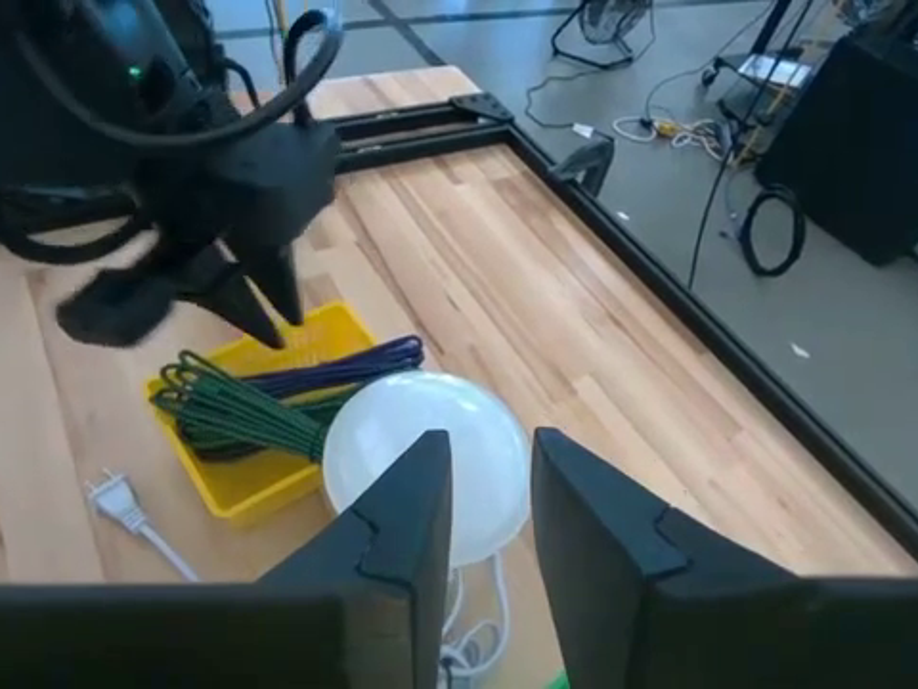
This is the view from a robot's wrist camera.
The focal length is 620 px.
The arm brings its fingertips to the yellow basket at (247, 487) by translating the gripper 13.9 cm left, 17.7 cm down and 25.9 cm forward.
